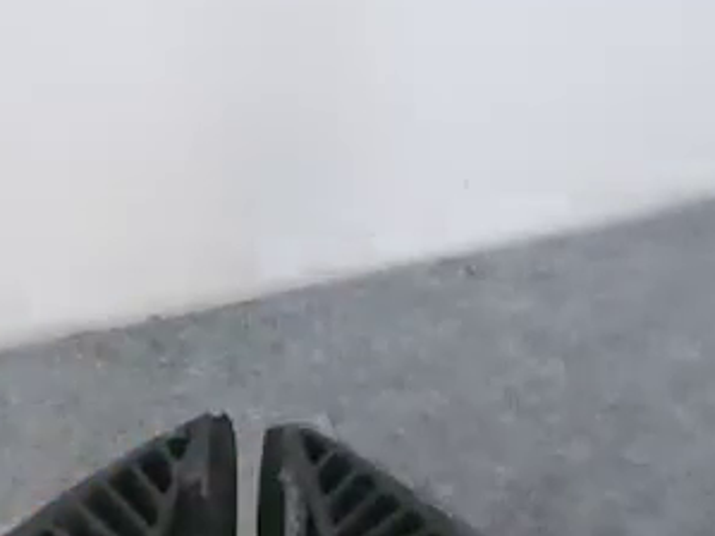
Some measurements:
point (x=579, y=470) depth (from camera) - 463 mm
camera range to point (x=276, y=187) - 492 mm
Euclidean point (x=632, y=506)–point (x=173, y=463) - 371 mm
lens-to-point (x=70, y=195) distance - 451 mm
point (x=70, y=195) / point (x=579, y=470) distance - 245 mm
